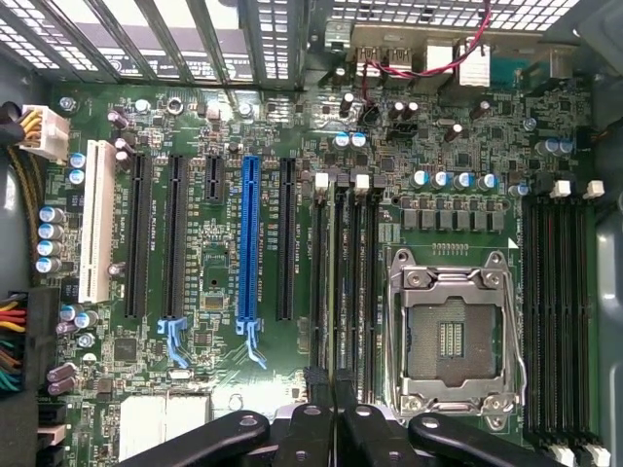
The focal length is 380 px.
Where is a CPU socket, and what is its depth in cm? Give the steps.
Location: (453, 352)
Opposite edges: (384, 337), (517, 341)
Span in the image = √((517 - 384)² + (341 - 337)²) = 133 px
Real span ≈ 7.8 cm
Distance = focal length × real span / span in the image = 380 × 7.8 / 133 = 22.3 cm
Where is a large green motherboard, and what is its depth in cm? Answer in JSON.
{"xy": [449, 226], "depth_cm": 21.8}
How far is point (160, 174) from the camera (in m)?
0.217
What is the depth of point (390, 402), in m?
0.215
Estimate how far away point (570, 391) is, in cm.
22.1
